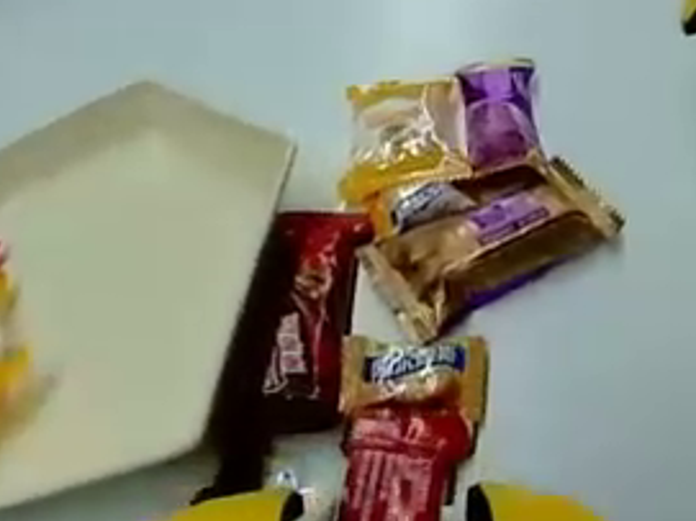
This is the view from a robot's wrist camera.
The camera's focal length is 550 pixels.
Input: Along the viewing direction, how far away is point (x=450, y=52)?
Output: 26.7 centimetres
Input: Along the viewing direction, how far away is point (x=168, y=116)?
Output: 23.9 centimetres
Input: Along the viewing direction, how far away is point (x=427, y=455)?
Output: 13.8 centimetres
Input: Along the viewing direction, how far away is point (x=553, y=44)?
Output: 25.8 centimetres
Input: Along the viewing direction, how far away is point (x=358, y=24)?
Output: 30.3 centimetres
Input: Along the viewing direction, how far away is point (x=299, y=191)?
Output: 22.1 centimetres
